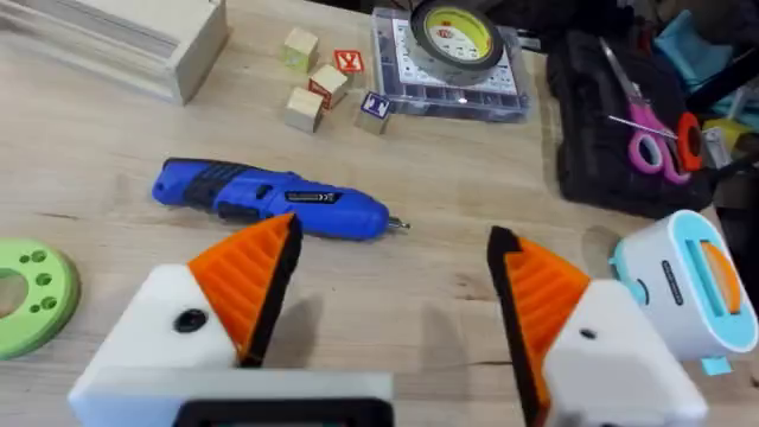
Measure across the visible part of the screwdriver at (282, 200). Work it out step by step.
Actual size ≈ 22.2 cm
Edge pixels: (156, 178), (401, 221)
Size in the image = √((401 - 156)² + (221 - 178)²) = 249 px
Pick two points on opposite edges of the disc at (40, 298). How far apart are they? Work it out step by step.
Actual size ≈ 7.7 cm
Edge pixels: (40, 242), (40, 345)
Size in the image = 345 - 242 = 103 px
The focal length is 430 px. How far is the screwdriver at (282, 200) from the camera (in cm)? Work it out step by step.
Distance from the camera = focal length × actual size / size in the image = 430 × 22.2 / 249 = 38.3 cm
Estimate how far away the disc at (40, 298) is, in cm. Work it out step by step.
Distance from the camera = focal length × actual size / size in the image = 430 × 7.7 / 103 = 32.1 cm
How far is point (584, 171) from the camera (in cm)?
46.8
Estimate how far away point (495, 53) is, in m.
0.49
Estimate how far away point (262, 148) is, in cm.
43.7
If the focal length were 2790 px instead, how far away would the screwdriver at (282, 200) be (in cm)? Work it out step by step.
Distance from the camera = focal length × actual size / size in the image = 2790 × 22.2 / 249 = 248.7 cm
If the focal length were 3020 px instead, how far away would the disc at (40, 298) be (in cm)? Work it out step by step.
Distance from the camera = focal length × actual size / size in the image = 3020 × 7.7 / 103 = 225.8 cm
